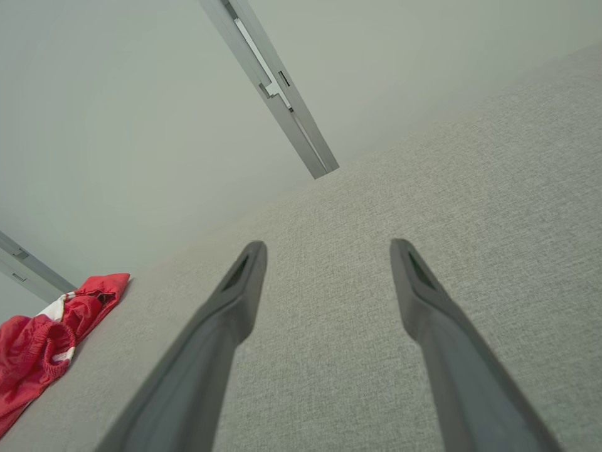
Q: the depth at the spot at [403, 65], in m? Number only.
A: 0.639
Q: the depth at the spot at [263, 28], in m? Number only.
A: 0.625
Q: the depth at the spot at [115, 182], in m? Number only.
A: 0.861
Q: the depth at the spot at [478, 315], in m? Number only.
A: 0.185
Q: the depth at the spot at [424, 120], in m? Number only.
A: 0.698
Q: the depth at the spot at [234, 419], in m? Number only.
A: 0.230
